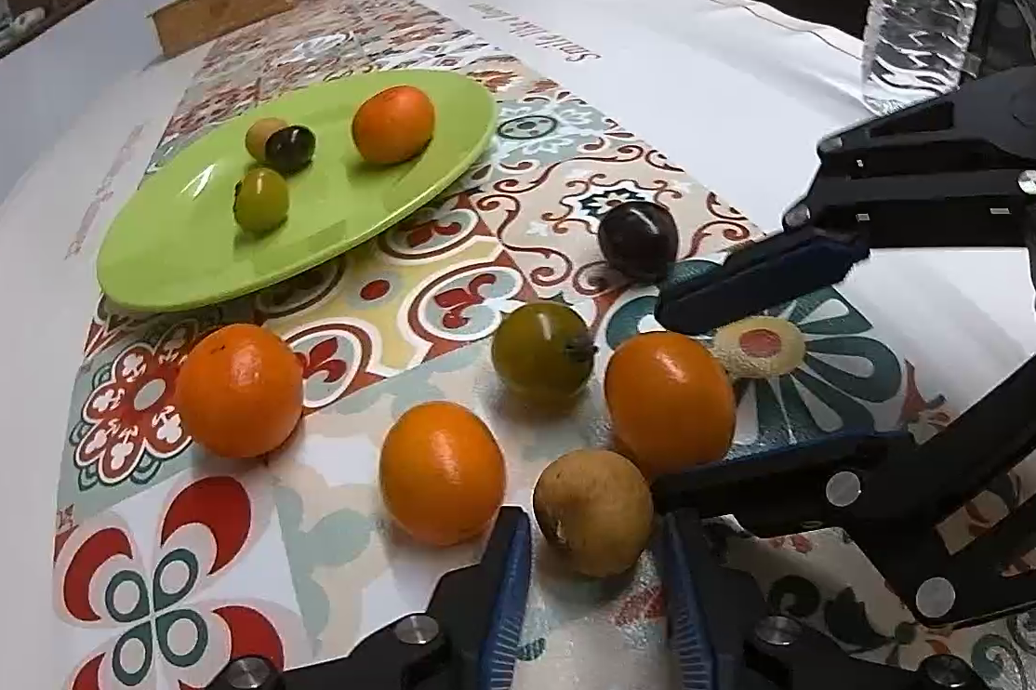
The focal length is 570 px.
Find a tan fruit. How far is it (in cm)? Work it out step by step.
Pixel: (594, 510)
Edges: (556, 459), (636, 560)
Apparent size = √((636 − 556)² + (560 − 459)²) = 129 px
Real size ≈ 2.8 cm
Depth = focal length × real size / apparent size = 570 × 2.8 / 129 = 12.4 cm
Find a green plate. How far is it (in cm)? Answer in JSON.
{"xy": [166, 277], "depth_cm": 19.0}
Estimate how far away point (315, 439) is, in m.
0.154
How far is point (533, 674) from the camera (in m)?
0.112
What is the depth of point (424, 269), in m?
0.203
